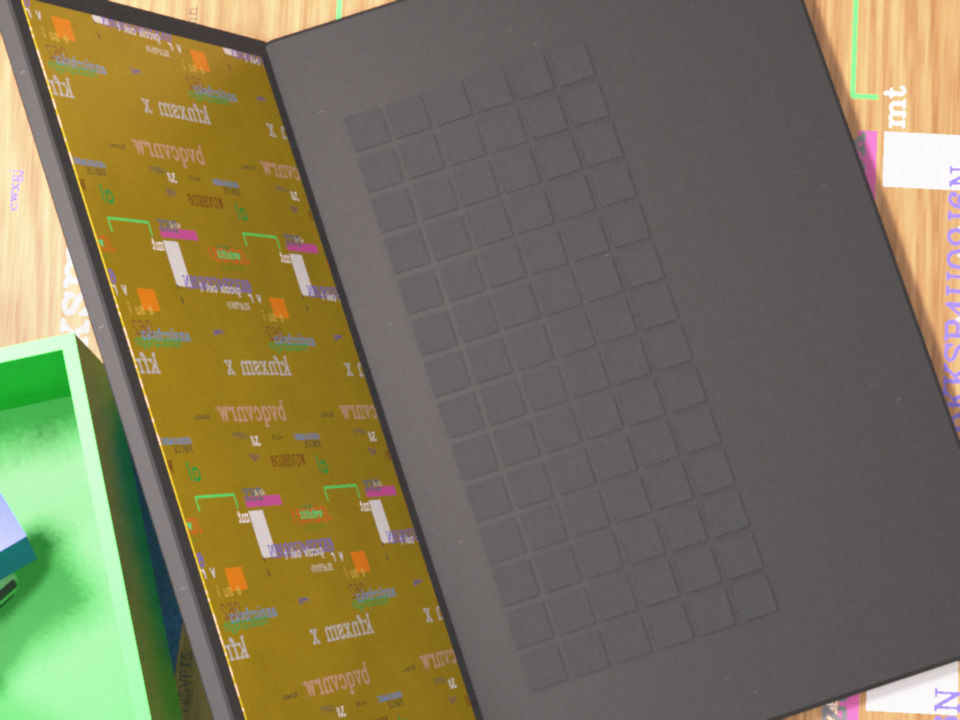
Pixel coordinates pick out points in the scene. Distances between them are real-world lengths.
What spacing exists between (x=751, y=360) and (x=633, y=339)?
52mm

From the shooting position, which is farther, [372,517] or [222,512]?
[372,517]

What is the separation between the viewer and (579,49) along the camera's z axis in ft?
3.983

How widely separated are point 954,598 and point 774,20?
0.870 feet

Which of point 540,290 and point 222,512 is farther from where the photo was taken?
point 540,290

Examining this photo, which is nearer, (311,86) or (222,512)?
(222,512)

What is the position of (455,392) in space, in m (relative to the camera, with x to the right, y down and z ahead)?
(-0.011, 0.014, 1.193)

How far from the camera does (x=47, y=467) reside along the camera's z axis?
47.13 inches

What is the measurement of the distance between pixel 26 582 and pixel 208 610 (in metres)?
0.224

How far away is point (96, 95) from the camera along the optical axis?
3.444 ft

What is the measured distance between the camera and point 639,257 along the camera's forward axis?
1201mm

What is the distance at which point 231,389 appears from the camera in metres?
1.066

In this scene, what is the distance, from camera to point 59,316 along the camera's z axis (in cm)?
121.0

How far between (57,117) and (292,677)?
22.5 cm

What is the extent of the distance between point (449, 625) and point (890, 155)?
28.6 centimetres

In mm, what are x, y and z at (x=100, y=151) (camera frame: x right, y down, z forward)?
(-143, -79, 1037)

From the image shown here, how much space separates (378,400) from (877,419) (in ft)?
0.709

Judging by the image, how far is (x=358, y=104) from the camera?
1.211 metres

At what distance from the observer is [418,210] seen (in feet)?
3.952

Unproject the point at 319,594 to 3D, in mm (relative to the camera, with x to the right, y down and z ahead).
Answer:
(-62, 91, 1072)

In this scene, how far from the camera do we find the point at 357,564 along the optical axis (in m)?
1.113
